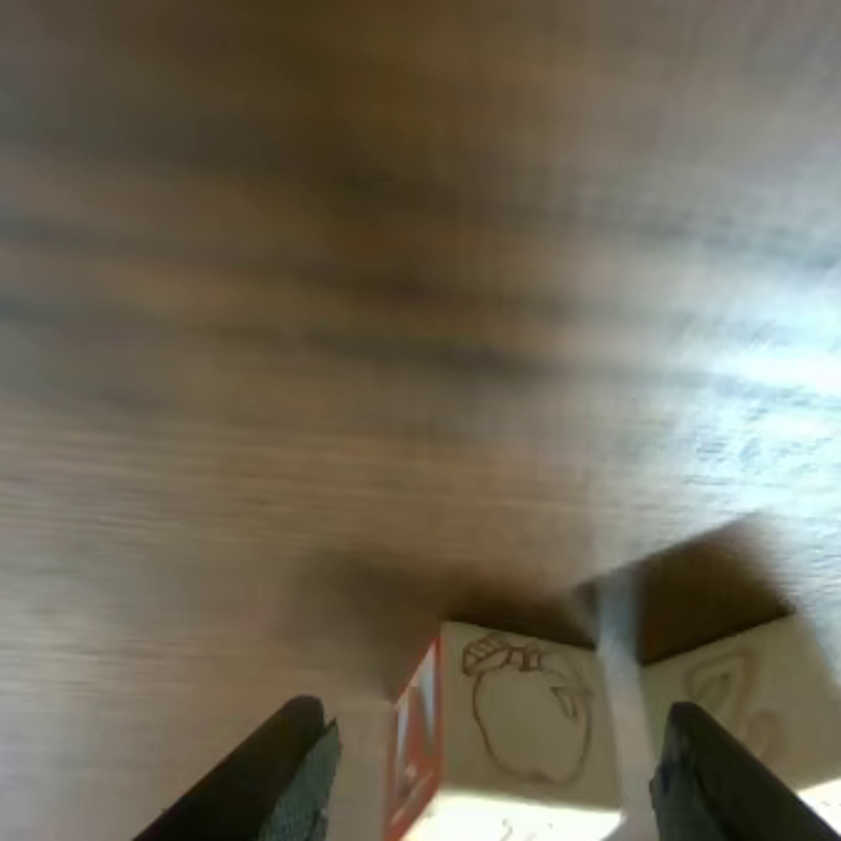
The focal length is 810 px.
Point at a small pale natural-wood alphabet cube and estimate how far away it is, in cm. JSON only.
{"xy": [501, 750], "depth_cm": 12.0}
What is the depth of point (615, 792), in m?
0.12
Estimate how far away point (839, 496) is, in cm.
12.0
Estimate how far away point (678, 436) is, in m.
0.11
